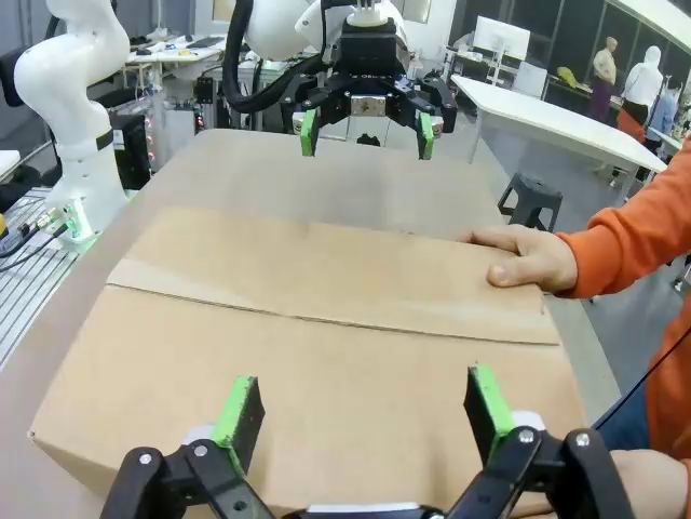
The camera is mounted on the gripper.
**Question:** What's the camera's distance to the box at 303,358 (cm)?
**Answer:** 23.3 cm

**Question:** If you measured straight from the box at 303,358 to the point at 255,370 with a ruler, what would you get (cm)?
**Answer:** 3.1 cm

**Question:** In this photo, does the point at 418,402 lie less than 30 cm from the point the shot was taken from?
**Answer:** Yep

